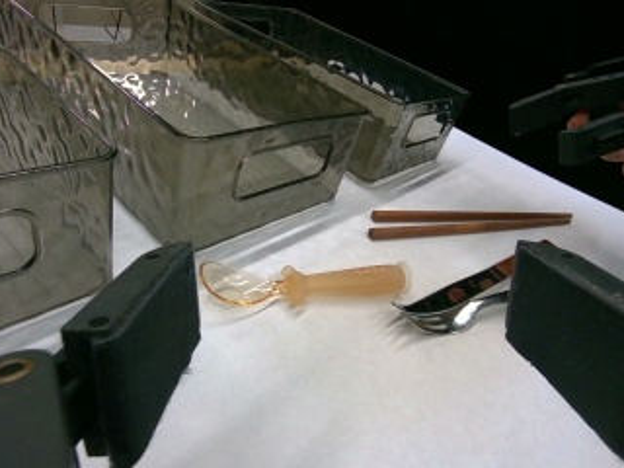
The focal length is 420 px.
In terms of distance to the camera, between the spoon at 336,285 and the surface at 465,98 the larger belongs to the surface at 465,98.
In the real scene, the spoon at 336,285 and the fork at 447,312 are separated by 70 millimetres, point to point.
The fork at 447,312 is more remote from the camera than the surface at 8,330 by 72 millimetres.
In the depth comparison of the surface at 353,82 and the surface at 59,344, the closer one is the surface at 59,344.
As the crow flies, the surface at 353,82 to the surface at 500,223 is 179 millimetres.
